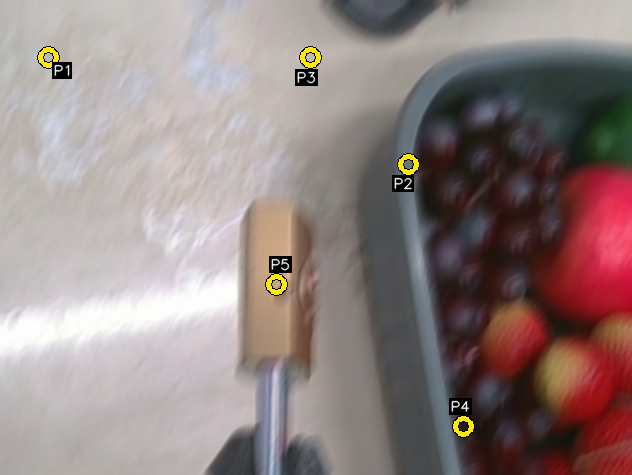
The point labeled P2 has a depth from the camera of 31.9 centimeters.
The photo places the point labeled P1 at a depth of 32.3 centimeters.
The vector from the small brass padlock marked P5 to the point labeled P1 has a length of 24.0 centimeters.
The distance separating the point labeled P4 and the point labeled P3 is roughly 19.1 centimeters.
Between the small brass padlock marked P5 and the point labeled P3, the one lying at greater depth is the point labeled P3.
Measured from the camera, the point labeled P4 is 34.5 centimeters away.
